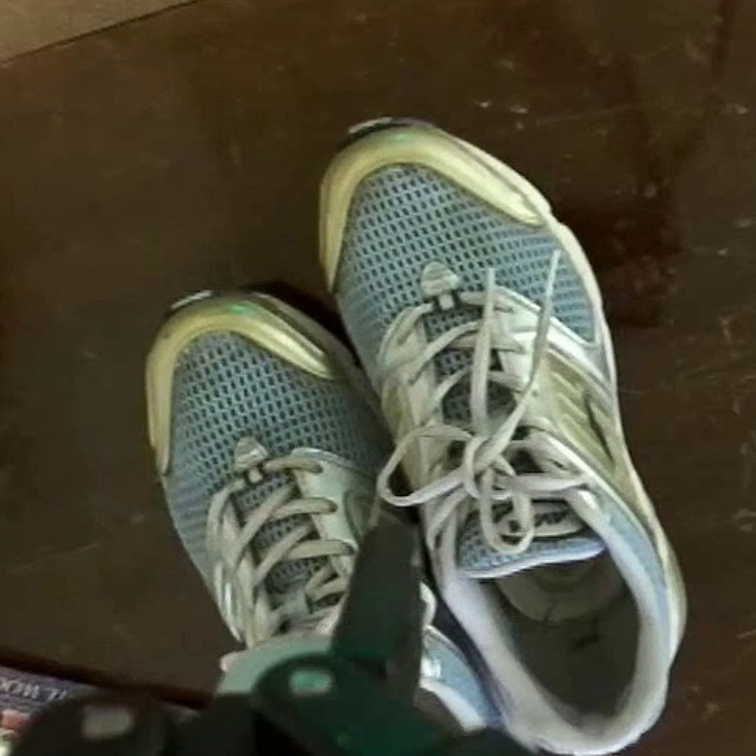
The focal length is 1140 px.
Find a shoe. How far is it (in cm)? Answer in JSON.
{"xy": [459, 279], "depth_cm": 44.1}
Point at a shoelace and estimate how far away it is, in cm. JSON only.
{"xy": [487, 489], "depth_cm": 39.3}
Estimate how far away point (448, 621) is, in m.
0.439
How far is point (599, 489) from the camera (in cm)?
41.6
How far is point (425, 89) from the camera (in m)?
0.493
